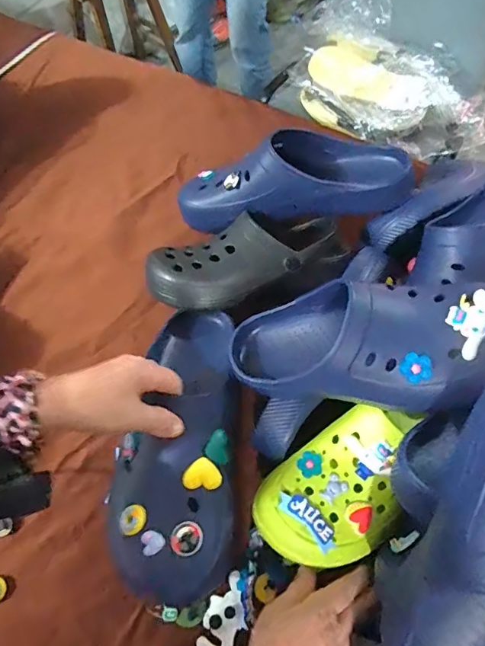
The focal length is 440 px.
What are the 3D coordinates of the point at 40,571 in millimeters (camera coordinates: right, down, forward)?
(-204, 250, 461)

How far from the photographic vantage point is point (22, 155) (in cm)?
72.4

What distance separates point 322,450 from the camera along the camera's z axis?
0.442 metres

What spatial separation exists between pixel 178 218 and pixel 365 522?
1.493 ft

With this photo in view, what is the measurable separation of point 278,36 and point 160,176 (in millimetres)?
1771

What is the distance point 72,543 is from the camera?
1.540 ft

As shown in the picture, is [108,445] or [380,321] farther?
[108,445]

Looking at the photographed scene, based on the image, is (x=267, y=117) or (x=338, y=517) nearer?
(x=338, y=517)

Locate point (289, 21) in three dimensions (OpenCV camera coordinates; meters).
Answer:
(0.221, -1.422, 2.032)

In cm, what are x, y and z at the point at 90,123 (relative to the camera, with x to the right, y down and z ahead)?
(-26.2, -34.6, 75.9)

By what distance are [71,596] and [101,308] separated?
325 millimetres

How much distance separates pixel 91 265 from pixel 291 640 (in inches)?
19.44

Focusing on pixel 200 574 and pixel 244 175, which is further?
pixel 244 175

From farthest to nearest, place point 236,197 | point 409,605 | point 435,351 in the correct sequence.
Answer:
point 236,197
point 435,351
point 409,605

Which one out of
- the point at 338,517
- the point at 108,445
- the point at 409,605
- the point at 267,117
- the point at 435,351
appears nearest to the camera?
the point at 409,605

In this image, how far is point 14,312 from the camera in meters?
0.587

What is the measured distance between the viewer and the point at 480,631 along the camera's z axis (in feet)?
1.005

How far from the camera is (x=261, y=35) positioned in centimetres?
143.5

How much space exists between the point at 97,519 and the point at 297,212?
41.4 cm

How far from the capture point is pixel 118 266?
62.1 cm

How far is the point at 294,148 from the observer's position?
59.6 centimetres

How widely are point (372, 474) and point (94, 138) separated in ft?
2.227

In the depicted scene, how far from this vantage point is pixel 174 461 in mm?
407
